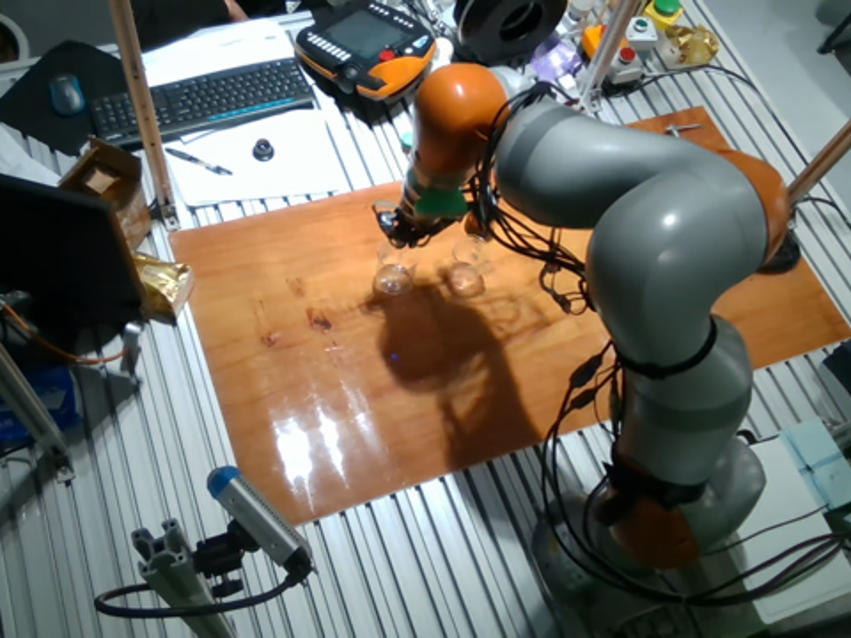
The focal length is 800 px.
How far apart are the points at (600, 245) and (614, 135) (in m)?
0.16
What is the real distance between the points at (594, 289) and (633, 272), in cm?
5.6
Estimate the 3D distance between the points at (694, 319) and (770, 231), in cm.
10.9
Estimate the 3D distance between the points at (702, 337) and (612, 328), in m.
0.09
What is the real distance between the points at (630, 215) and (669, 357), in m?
0.15
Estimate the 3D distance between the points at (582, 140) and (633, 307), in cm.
21.7
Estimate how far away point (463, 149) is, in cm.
105.8
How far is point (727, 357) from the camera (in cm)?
83.4
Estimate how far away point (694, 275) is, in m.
0.75
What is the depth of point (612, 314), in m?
0.79
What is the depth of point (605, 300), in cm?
78.7
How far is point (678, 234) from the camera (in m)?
0.74
